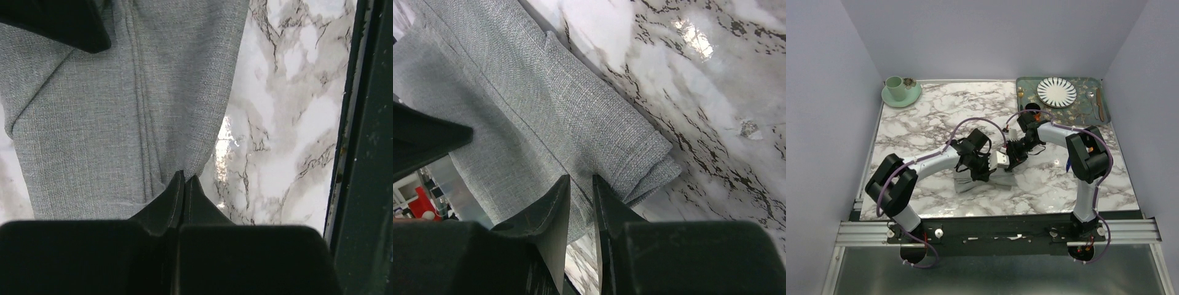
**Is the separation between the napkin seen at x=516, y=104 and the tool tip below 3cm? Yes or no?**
no

